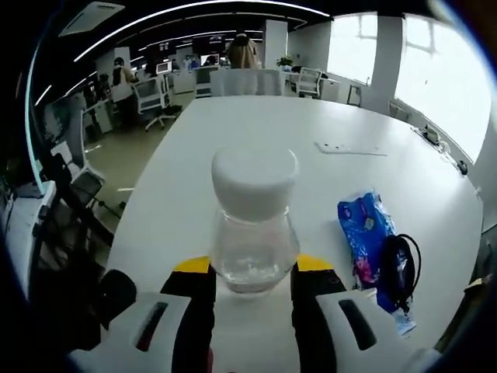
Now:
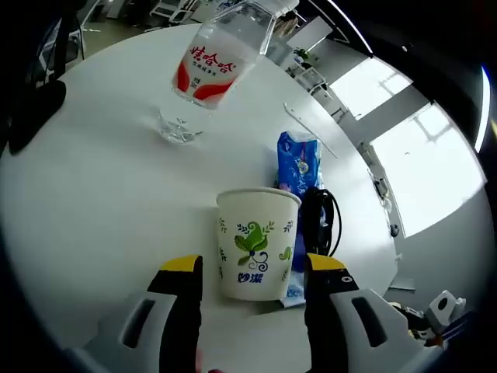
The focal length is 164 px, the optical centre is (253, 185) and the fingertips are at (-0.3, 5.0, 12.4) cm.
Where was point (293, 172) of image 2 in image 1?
[363, 233]
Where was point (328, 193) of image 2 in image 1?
[399, 236]
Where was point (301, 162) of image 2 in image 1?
[366, 219]
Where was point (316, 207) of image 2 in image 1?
[391, 261]
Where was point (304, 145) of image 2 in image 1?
[362, 201]
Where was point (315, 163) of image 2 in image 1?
[378, 214]
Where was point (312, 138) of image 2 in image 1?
[366, 191]
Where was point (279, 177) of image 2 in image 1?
[353, 248]
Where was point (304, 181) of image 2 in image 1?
[374, 235]
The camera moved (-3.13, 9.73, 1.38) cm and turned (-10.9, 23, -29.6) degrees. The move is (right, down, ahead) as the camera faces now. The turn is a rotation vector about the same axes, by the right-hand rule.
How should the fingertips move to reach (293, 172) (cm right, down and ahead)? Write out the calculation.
Match in image 1: (363, 233)
Lens distortion: too large to triangulate
Estimated depth: about 22.4 cm
Right of the camera = (x - centre x) * depth / focal length = (293 - 253) * 22.4 / 164 = 5.5 cm
Down from the camera = (y - centre y) * depth / focal length = (172 - 185) * 22.4 / 164 = -1.8 cm
From the fingertips = (right, down, depth) - fingertips = (5.5, -1.8, 22.4) - (-0.3, 5.0, 12.4) = (5.8, -6.8, 10.0) cm
Between the fingers? no
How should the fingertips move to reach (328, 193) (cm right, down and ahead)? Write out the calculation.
Match in image 1: (399, 236)
Lens distortion: too large to triangulate
Estimated depth: about 21.2 cm
Right of the camera: about 10.4 cm
Down from the camera: about 1.1 cm
From the fingertips = (right, down, depth) - fingertips = (10.4, 1.1, 21.2) - (-0.3, 5.0, 12.4) = (10.7, -3.9, 8.8) cm
Between the fingers? no
